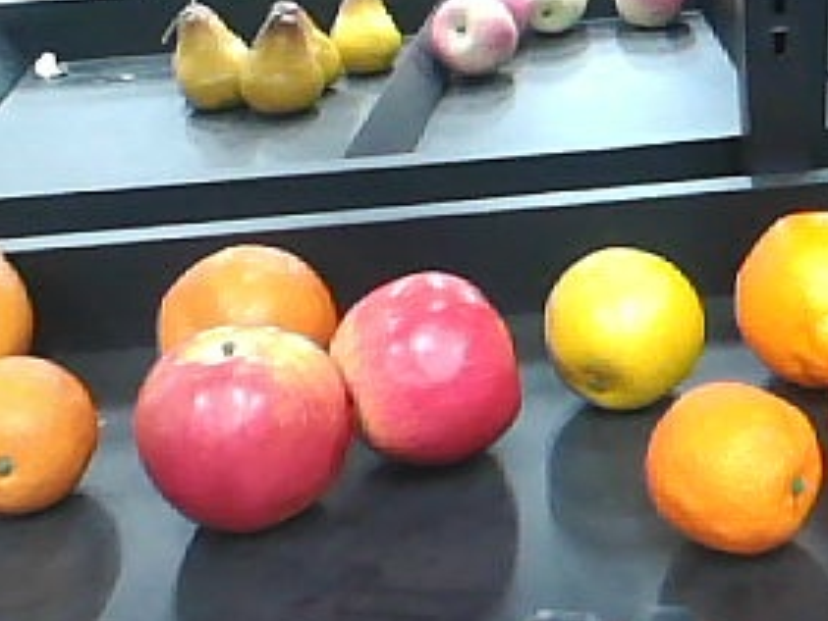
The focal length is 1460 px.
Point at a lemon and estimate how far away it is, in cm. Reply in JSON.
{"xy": [626, 328], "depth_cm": 73.4}
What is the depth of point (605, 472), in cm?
71.8
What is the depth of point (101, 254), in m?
0.874
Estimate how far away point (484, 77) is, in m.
1.462
